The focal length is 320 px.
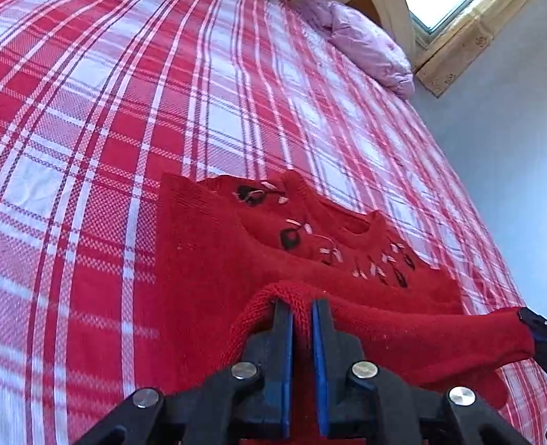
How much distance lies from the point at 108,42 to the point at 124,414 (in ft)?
1.400

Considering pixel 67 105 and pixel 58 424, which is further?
pixel 67 105

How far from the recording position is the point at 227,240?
213mm

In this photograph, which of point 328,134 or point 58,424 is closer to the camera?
point 58,424

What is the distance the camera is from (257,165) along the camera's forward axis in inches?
13.39

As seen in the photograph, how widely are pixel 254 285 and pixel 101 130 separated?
19.5 centimetres

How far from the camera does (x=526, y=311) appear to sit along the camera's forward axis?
0.269m

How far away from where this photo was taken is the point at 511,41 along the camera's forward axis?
1.419 metres

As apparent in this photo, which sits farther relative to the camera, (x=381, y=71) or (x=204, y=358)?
(x=381, y=71)

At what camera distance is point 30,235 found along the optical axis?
0.165m

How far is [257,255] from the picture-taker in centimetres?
22.1

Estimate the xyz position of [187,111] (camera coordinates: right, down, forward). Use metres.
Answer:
(-0.095, -0.121, 0.327)

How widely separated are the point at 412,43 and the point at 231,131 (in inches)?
65.88

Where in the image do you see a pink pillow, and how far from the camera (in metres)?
(363, 40), 1.095 metres

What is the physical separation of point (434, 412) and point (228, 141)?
1.046 ft

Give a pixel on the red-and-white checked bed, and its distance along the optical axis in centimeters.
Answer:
(52, 102), 22.9 centimeters

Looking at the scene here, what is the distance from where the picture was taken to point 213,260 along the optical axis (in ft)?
0.668

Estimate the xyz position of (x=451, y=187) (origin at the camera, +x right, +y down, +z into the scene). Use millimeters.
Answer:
(558, -114, 891)

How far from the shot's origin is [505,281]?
0.737 meters

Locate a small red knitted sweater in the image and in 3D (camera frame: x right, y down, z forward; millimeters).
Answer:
(213,241), at (-40, 13, 210)
